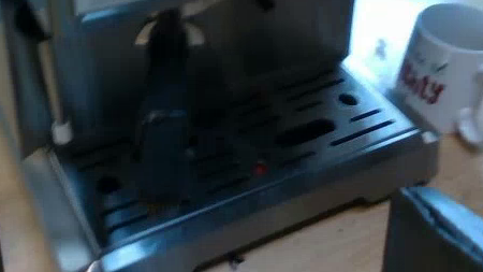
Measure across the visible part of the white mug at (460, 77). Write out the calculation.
Physical size ~ 11.7 cm
Edges: (442, 132), (482, 12)
Size in pixels = sqrt((482 - 442)**2 + (132 - 12)**2) = 126 px
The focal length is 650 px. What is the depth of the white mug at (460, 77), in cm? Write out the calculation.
Depth = focal length * physical size / size in pixels = 650 * 11.7 / 126 = 60.4 cm
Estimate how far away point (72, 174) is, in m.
0.488
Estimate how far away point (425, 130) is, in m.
0.537
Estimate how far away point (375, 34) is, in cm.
74.6
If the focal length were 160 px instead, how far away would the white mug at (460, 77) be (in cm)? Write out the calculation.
Depth = focal length * physical size / size in pixels = 160 * 11.7 / 126 = 14.9 cm
